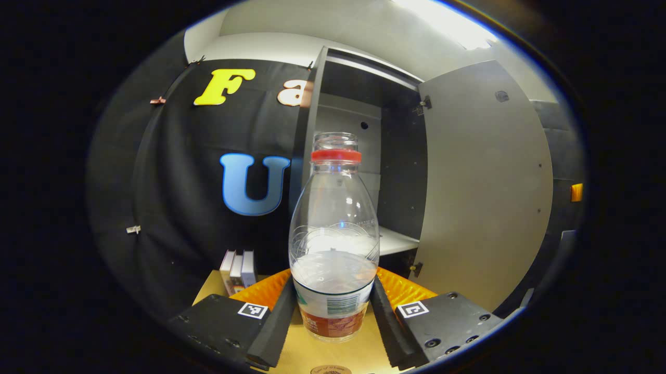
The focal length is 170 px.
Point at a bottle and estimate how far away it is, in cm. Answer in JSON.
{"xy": [334, 230], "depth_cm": 9.3}
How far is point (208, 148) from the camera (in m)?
0.589
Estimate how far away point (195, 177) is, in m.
0.568
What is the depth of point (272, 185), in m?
0.719
